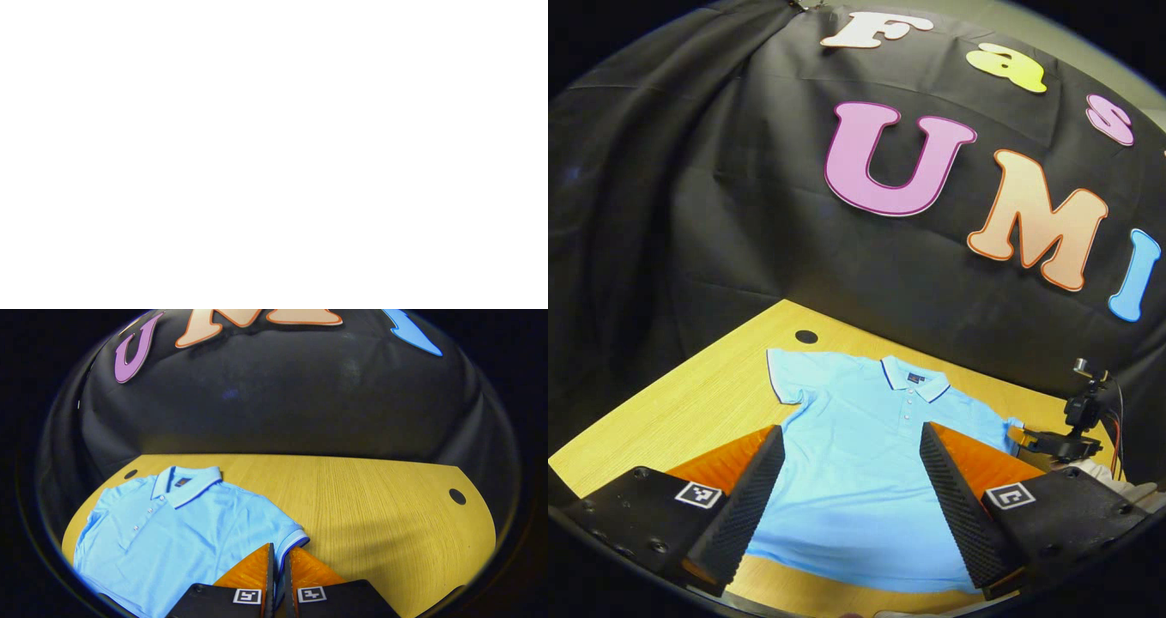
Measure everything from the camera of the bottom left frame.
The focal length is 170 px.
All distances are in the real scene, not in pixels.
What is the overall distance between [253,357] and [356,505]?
13.16 inches

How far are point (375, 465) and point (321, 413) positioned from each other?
155 mm

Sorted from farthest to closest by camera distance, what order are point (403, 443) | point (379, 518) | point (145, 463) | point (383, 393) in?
point (145, 463) → point (403, 443) → point (383, 393) → point (379, 518)

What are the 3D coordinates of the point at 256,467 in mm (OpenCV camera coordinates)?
(-34, 7, 305)

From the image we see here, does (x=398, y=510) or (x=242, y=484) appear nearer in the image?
(x=398, y=510)

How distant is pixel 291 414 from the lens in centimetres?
30.0

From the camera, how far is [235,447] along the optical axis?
365mm

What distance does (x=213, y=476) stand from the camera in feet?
0.922

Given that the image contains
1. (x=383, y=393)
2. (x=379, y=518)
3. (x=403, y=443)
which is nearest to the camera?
(x=379, y=518)

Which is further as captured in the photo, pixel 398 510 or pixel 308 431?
pixel 308 431

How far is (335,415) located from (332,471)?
0.126 m

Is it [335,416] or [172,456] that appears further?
[172,456]

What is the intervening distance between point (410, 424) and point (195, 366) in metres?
0.495

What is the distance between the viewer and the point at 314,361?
0.230 metres

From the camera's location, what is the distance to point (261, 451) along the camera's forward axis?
0.361 meters

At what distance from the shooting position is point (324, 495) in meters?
0.215

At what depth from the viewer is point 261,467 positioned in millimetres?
301

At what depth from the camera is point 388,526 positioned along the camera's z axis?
146mm

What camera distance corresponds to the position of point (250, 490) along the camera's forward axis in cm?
24.3

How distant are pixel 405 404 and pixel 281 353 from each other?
0.277 metres

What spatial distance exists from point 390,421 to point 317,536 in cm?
29.9

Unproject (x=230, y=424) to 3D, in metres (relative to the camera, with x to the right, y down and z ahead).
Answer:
(-0.096, -0.097, 0.332)

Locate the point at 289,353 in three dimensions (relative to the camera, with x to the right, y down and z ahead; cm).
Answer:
(2.6, -23.1, 22.7)
